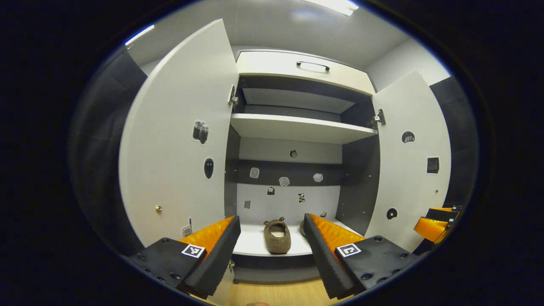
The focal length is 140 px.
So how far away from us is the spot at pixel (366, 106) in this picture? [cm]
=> 40.0
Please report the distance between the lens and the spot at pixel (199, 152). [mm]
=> 196
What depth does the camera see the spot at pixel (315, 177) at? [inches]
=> 23.0
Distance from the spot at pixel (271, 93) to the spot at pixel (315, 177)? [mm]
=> 441
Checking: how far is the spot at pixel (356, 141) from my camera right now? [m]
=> 0.490
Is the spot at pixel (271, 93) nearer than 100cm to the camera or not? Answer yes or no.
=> yes
